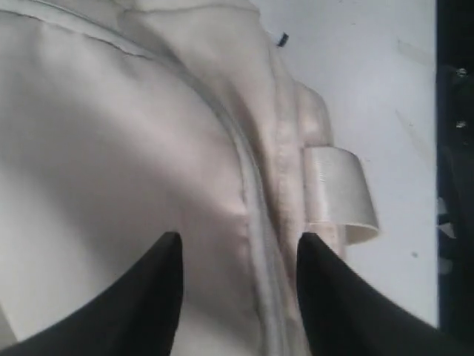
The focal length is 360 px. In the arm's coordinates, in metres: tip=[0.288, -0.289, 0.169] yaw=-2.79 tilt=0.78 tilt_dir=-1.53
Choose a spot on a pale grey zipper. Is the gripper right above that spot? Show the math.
Pale grey zipper: pixel (255, 223)
Spot straight below the gripper: (214, 269)
Error right in the picture ≈ 0.018 m
Error up in the picture ≈ 0.020 m
Picture right, in the arm's axes = (cos(yaw), sin(yaw)) = (cos(-2.79), sin(-2.79)) = (-0.939, -0.344)
Picture up, in the arm's axes = (-sin(yaw), cos(yaw)) = (0.344, -0.939)
Move = error right × picture right + error up × picture up = 0.018 × (-0.939, -0.344) + 0.020 × (0.344, -0.939) = (-0.010, -0.025) m
Target = tip + move = (0.288, -0.289) + (-0.010, -0.025) = (0.278, -0.314) m
Length of the move = √((-0.010)² + (-0.025)²) = 0.027 m
Lined up (within 0.02 m)? 0.027 ≥ 0.02, so no
